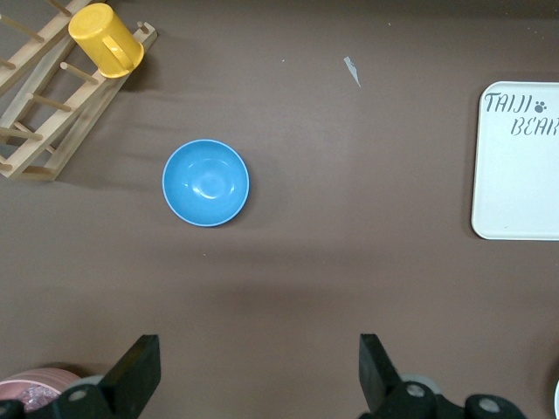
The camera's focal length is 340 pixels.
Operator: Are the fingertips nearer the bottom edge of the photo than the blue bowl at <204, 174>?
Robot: yes
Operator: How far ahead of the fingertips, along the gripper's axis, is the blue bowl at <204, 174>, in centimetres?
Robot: about 40.3 centimetres
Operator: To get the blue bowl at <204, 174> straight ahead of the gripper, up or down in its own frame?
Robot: up
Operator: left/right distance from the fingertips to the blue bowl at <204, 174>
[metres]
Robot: 0.118 metres to the left
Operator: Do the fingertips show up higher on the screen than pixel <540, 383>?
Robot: yes
